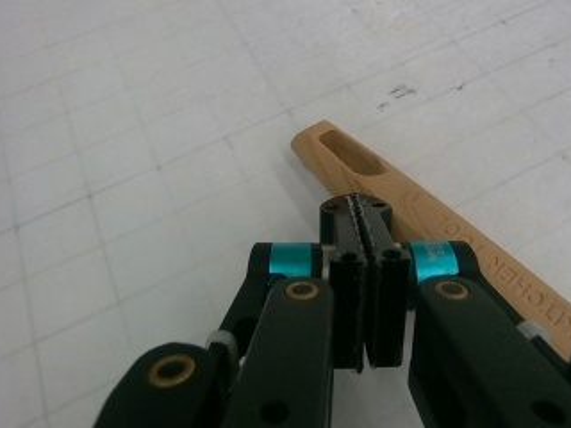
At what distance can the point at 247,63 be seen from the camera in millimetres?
152

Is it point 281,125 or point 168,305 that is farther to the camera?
point 281,125

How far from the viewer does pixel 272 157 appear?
13.0 centimetres

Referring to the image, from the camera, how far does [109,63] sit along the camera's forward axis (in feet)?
0.53

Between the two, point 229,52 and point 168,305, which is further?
point 229,52

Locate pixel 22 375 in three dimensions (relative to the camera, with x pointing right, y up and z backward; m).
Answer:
(-0.070, -0.043, -0.108)

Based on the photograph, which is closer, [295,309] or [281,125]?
[295,309]

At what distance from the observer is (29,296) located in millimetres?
118

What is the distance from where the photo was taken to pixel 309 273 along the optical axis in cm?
8.3

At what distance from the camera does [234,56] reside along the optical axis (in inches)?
6.11

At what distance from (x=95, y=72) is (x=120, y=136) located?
3.7cm

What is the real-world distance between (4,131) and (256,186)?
9.9cm

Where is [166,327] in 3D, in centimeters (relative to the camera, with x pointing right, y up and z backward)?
(-3.3, -3.1, -10.9)

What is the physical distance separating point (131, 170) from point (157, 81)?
41 mm

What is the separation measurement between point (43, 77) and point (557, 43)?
0.20m

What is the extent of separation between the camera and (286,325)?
0.06 m

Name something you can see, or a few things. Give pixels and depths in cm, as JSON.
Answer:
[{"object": "wooden handle", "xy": [398, 191], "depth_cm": 9.8}]

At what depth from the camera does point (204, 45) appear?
6.30 inches
